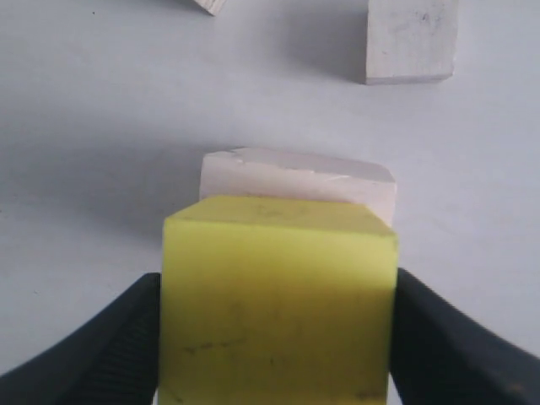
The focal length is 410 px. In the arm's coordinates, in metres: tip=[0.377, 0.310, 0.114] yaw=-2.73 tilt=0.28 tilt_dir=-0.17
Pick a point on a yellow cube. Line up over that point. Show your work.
Yellow cube: at (278, 295)
Going straight down, the gripper lands at: (274, 303)
Offset right in the picture ≈ 0.004 m
Offset up in the picture ≈ 0.010 m
Picture right, in the arm's axes = (cos(yaw), sin(yaw)) = (cos(-2.73), sin(-2.73)) = (-0.916, -0.400)
Picture up, in the arm's axes = (-sin(yaw), cos(yaw)) = (0.400, -0.916)
Move = offset right * picture right + offset up * picture up = 0.004 * (-0.916, -0.400) + 0.010 * (0.400, -0.916) = (0.000, -0.011) m
New position = tip + move = (0.377, 0.310) + (0.000, -0.011) = (0.377, 0.299) m
Distance to move = sqrt(0.000^2 + (-0.011)^2) = 0.011 m
Lined up already (within 0.02 m)? 0.011 < 0.02, so yes
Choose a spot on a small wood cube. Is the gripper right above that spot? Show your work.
Small wood cube: at (413, 37)
Going straight down, the gripper lands at: (274, 303)
Offset right in the picture ≈ 0.041 m
Offset up in the picture ≈ 0.087 m
Picture right, in the arm's axes = (cos(yaw), sin(yaw)) = (cos(-2.73), sin(-2.73)) = (-0.916, -0.400)
Picture up, in the arm's axes = (-sin(yaw), cos(yaw)) = (0.400, -0.916)
Move = offset right * picture right + offset up * picture up = 0.041 * (-0.916, -0.400) + 0.087 * (0.400, -0.916) = (-0.003, -0.096) m
New position = tip + move = (0.377, 0.310) + (-0.003, -0.096) = (0.374, 0.214) m
Distance to move = sqrt((-0.003)^2 + (-0.096)^2) = 0.096 m
Lined up (within 0.02 m)? 0.096 >= 0.02, so no
